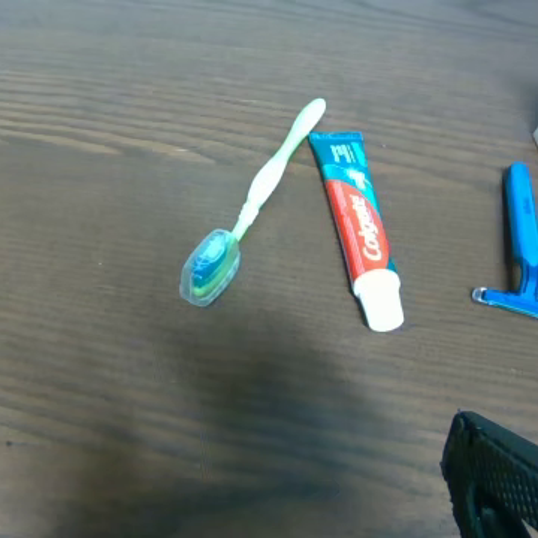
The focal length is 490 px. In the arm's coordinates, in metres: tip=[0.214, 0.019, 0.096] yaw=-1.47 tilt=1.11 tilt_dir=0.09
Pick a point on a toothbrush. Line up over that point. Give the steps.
Toothbrush: at (211, 266)
Spot straight below the gripper: (189, 535)
Error right in the picture: about 0.007 m
Error up in the picture: about 0.113 m
Picture right, in the arm's axes = (cos(yaw), sin(yaw)) = (cos(-1.47), sin(-1.47)) = (0.101, -0.995)
Picture up, in the arm's axes = (-sin(yaw), cos(yaw)) = (0.995, 0.101)
Move = error right * picture right + error up * picture up = 0.007 * (0.101, -0.995) + 0.113 * (0.995, 0.101) = (0.113, 0.004) m
New position = tip + move = (0.214, 0.019) + (0.113, 0.004) = (0.327, 0.023) m
Distance to move = sqrt(0.113^2 + 0.004^2) = 0.113 m
Already lined up (within 0.02 m)? 0.113 >= 0.02, so no
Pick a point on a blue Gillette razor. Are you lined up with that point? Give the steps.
Blue Gillette razor: at (520, 301)
Spot straight below the gripper: (189, 535)
Error right in the picture: about 0.158 m
Error up in the picture: about 0.102 m
Picture right, in the arm's axes = (cos(yaw), sin(yaw)) = (cos(-1.47), sin(-1.47)) = (0.101, -0.995)
Picture up, in the arm's axes = (-sin(yaw), cos(yaw)) = (0.995, 0.101)
Move = error right * picture right + error up * picture up = 0.158 * (0.101, -0.995) + 0.102 * (0.995, 0.101) = (0.117, -0.147) m
New position = tip + move = (0.214, 0.019) + (0.117, -0.147) = (0.331, -0.128) m
Distance to move = sqrt(0.117^2 + (-0.147)^2) = 0.188 m
Lined up (within 0.02 m)? 0.188 >= 0.02, so no
